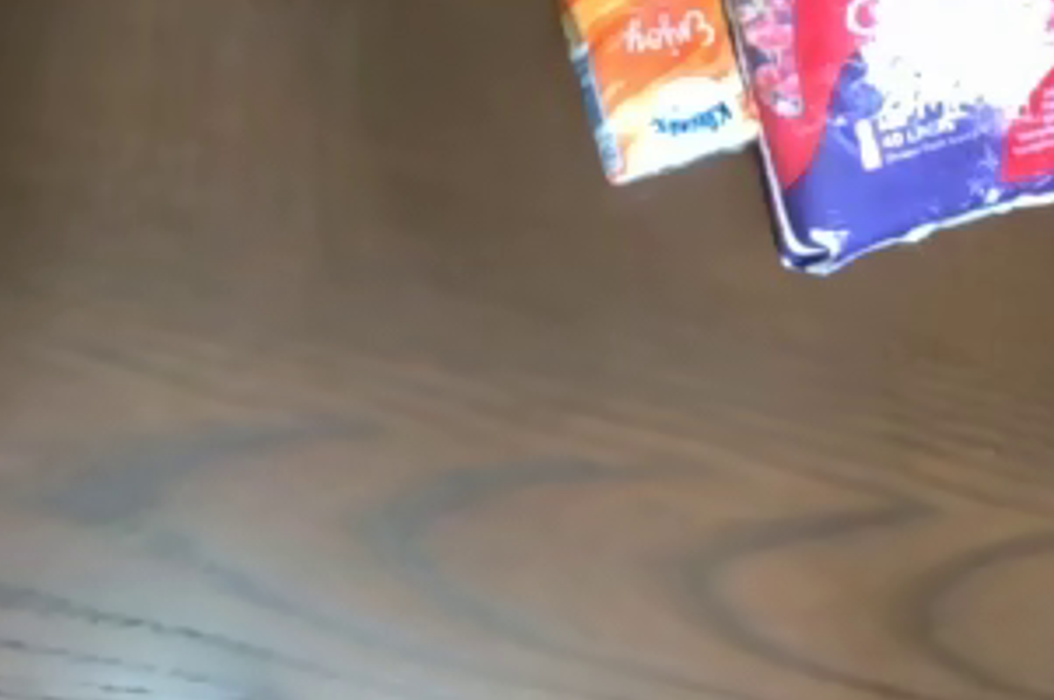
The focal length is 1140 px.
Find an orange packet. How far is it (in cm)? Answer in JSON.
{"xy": [646, 22], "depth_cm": 38.7}
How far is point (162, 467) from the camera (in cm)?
38.1
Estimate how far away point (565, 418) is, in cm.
41.6
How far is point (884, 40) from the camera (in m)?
0.382
